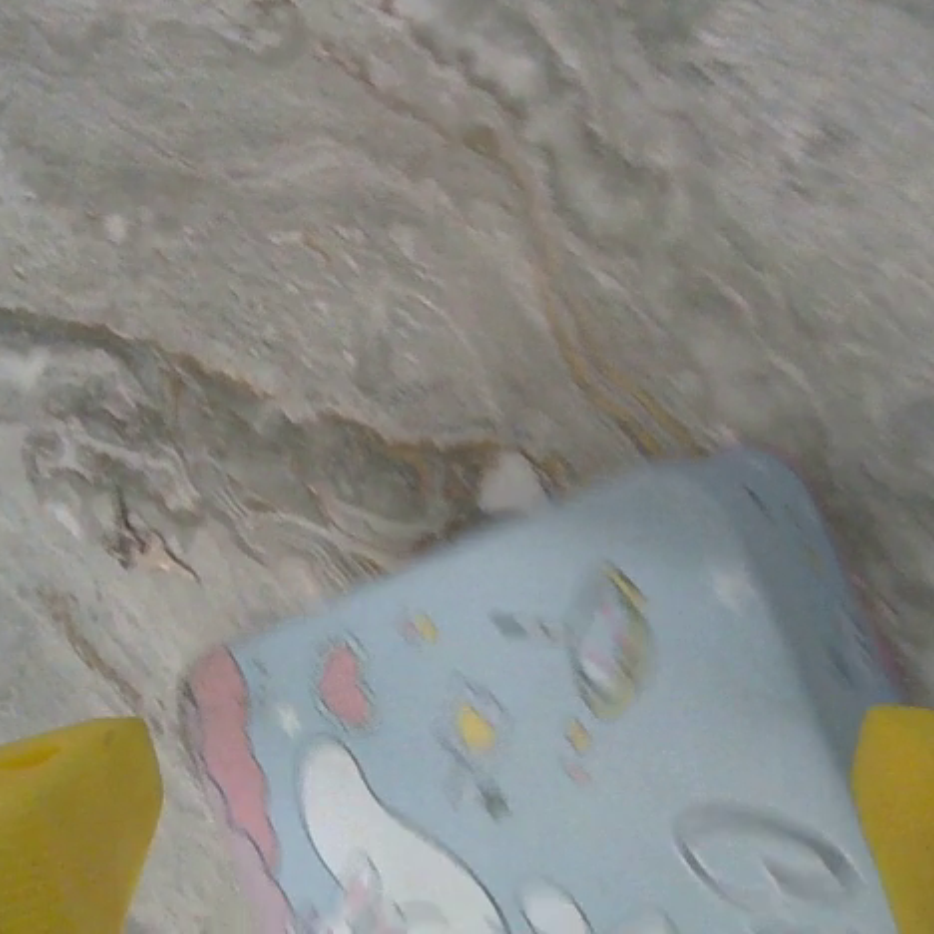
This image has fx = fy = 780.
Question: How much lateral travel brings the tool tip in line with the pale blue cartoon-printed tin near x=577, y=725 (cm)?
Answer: 1.1 cm right

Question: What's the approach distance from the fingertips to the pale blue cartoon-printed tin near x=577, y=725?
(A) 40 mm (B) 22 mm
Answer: (B)

